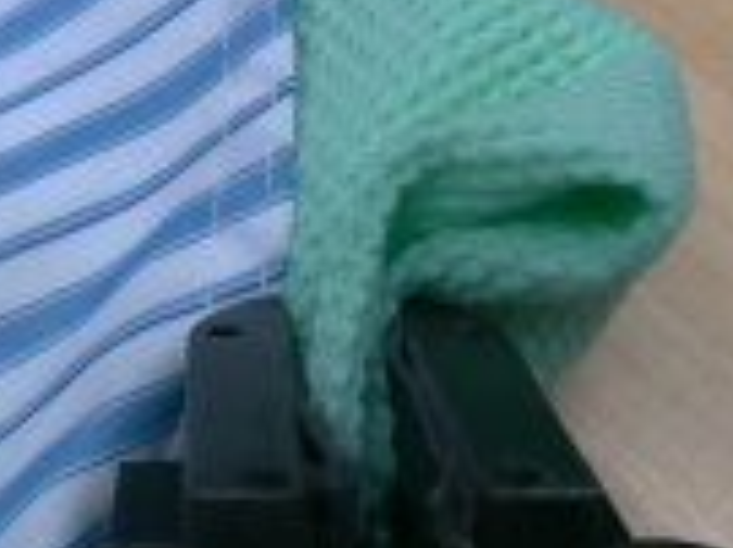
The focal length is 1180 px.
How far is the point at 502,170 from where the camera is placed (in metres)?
0.10

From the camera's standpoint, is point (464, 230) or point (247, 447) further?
point (464, 230)

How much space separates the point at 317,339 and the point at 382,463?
0.01m

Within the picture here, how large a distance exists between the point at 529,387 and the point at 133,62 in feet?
0.18

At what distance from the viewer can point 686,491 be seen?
119 mm

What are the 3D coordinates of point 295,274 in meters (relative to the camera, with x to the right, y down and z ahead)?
(-0.006, 0.000, 0.098)

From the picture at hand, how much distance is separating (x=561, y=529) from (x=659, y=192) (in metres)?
0.04

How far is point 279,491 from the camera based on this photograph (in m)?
0.07

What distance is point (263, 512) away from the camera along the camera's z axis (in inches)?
2.83

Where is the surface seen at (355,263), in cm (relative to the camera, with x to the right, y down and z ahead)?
(-0.1, -0.1, 9.5)

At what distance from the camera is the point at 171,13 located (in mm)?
117

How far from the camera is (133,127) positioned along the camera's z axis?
4.44 inches

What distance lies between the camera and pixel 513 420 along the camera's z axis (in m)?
0.08

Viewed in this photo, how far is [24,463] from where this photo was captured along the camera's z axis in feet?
0.31

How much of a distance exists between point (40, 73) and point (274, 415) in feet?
0.18

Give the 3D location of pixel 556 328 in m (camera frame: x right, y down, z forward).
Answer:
(0.016, 0.005, 0.105)

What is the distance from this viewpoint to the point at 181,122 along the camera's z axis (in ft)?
0.37

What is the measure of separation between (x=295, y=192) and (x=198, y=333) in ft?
0.06
